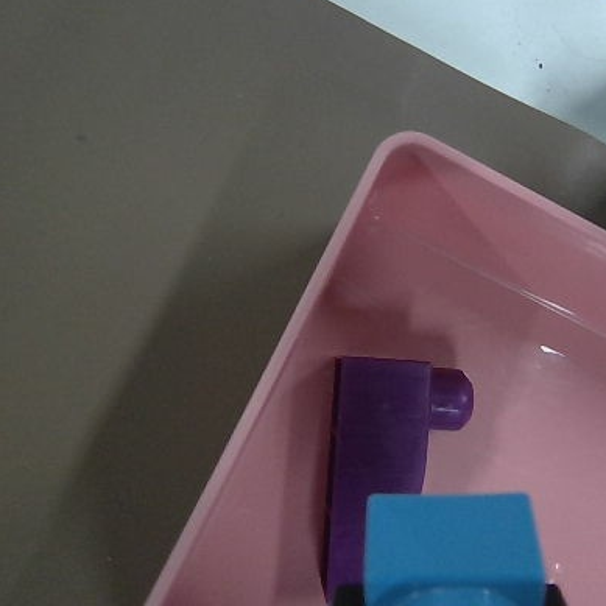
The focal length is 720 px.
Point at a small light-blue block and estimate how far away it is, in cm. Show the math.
Position in the image: (443, 550)
Opposite edges: (366, 549), (539, 549)
Size in pixels = 539 − 366 = 173 px
Physical size ≈ 3.3 cm
Depth = focal length × physical size ÷ size in pixels = 720 × 3.3 ÷ 173 = 13.7 cm
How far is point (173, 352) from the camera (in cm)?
31.6
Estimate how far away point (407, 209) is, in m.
0.312
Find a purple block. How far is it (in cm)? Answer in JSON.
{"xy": [390, 402], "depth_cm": 29.8}
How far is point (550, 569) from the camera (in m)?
0.330
